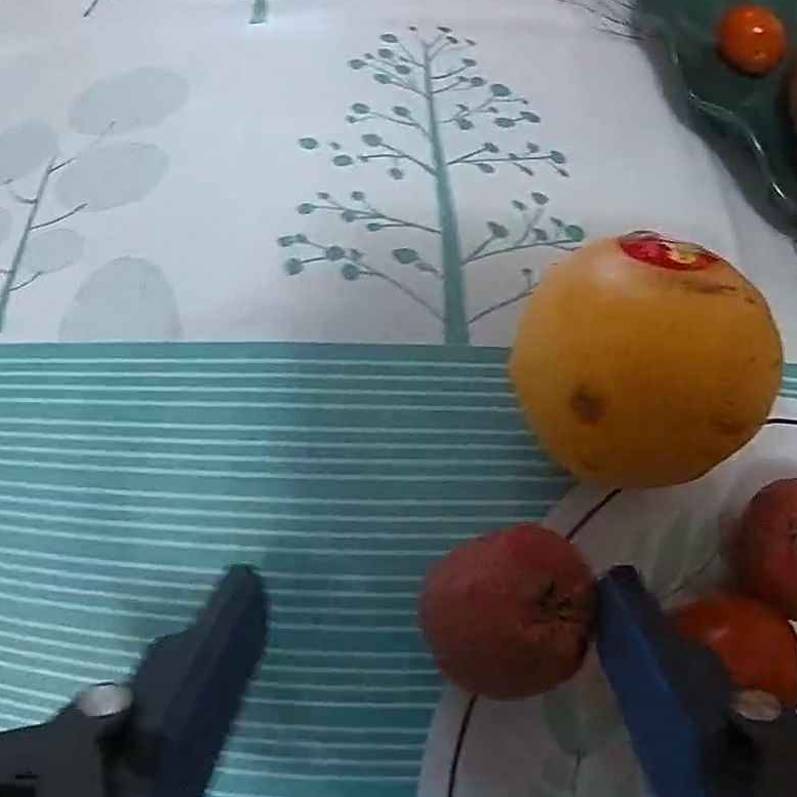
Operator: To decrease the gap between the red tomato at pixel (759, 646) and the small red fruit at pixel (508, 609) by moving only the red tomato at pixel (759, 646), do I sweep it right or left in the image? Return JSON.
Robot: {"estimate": "left"}
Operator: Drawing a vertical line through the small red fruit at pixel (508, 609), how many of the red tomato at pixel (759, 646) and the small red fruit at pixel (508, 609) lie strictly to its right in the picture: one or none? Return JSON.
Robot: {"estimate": "one"}
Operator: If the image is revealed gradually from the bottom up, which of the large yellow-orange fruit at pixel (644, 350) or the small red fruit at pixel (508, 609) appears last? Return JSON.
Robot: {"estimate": "the large yellow-orange fruit"}
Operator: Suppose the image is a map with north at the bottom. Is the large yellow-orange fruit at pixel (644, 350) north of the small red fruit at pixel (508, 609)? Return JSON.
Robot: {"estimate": "no"}
